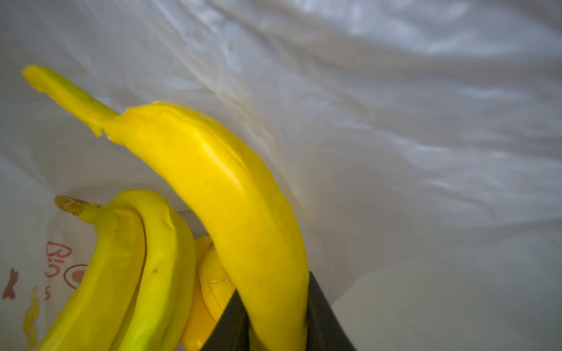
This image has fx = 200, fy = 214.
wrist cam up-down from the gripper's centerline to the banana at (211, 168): up by 0.063 meters
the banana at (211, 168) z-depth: 0.058 meters
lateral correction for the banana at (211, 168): left by 0.020 meters
